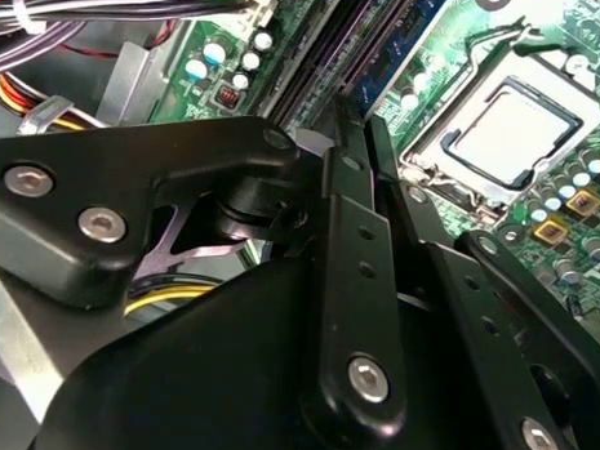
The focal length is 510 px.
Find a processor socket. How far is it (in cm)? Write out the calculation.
Pixel: (523, 112)
Edge pixels: (458, 183), (564, 67)
Span in pixels = sqrt((564 - 458)**2 + (183 - 67)**2) = 157 px
True span ~ 5.7 cm
Depth = focal length * true span / span in pixels = 510 * 5.7 / 157 = 18.5 cm
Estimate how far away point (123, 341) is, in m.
0.07
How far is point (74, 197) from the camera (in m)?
0.08
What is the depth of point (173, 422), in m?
0.06
